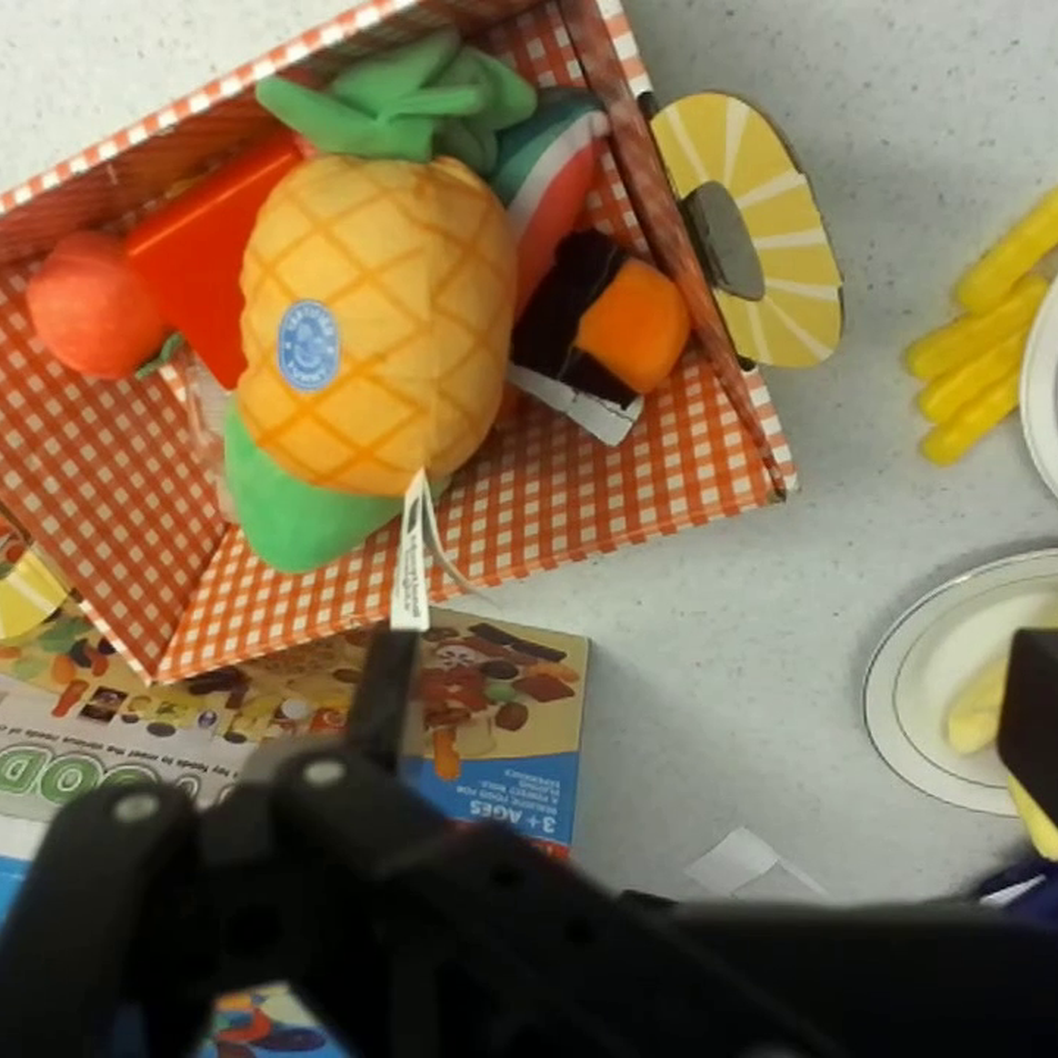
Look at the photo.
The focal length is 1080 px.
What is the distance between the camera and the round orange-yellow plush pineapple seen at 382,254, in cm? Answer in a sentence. The round orange-yellow plush pineapple seen at 382,254 lies at roughly 28.3 cm from the camera.
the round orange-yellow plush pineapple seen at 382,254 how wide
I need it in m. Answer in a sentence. For the round orange-yellow plush pineapple seen at 382,254, the width is 0.075 m.
